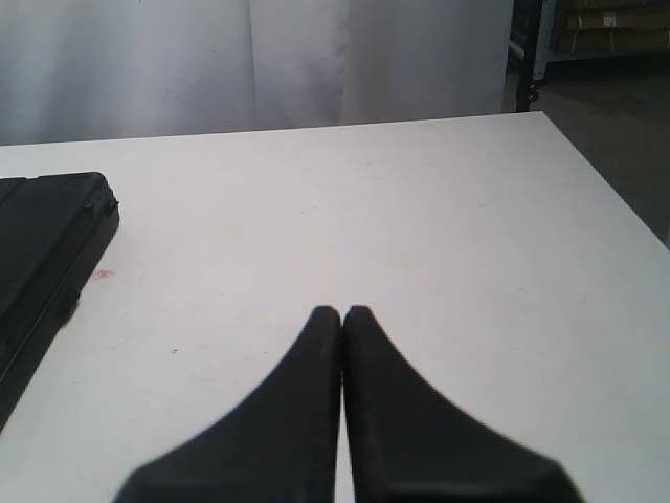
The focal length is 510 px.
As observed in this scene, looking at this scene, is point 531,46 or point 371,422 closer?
point 371,422

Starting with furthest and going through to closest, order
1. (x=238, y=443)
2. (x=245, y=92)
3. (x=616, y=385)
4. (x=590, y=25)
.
(x=590, y=25)
(x=245, y=92)
(x=616, y=385)
(x=238, y=443)

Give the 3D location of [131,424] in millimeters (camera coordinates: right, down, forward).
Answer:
(-123, 119, 316)

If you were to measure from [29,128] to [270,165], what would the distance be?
46.7 cm

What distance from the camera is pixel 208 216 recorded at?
508 millimetres

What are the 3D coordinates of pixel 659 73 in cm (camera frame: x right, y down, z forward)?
(172.3, -82.5, 276.0)

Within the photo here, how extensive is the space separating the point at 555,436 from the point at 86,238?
37.3 cm

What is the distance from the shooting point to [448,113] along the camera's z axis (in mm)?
850

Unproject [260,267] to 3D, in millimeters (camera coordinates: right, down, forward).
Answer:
(-62, 32, 435)

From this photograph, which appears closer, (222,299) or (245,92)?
(222,299)

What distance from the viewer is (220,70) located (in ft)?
2.474

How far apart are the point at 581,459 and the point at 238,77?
2.136ft

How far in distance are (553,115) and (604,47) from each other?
1.883 ft

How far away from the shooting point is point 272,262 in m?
0.441

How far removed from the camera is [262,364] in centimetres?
35.0

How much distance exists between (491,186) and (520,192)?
1.13 inches

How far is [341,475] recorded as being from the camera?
0.928 feet

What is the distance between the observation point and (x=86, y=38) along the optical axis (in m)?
0.744

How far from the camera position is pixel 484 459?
0.190 ft

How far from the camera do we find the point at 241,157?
2.003 feet

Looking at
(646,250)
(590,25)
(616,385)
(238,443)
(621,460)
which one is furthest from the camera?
(590,25)

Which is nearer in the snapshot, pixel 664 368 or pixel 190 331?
pixel 664 368

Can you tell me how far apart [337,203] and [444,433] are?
450 millimetres
